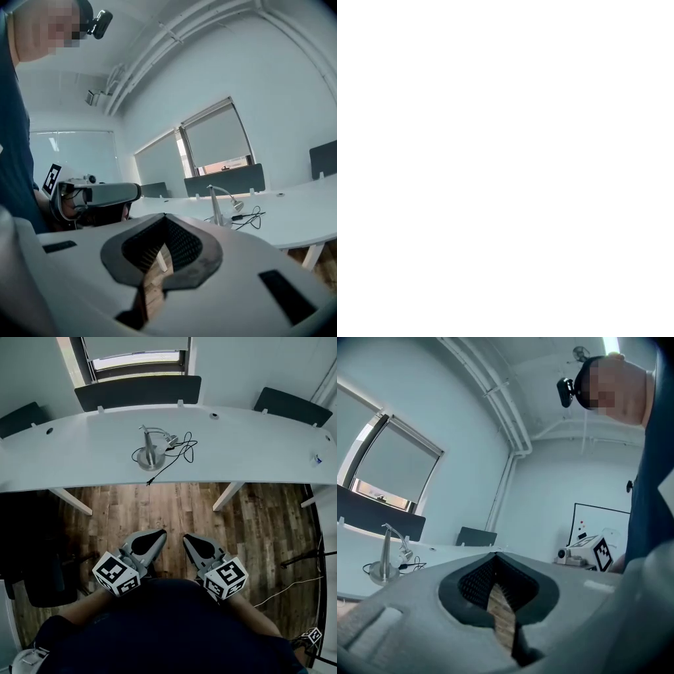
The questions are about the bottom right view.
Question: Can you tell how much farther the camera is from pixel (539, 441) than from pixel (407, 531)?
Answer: 1.66 metres

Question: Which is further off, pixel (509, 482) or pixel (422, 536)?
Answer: pixel (509, 482)

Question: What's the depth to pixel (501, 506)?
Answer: 1.86 metres

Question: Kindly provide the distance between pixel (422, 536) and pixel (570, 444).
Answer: 3.13 metres

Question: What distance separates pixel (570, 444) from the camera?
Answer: 1.90 metres

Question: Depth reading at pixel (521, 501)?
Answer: 1.90 metres

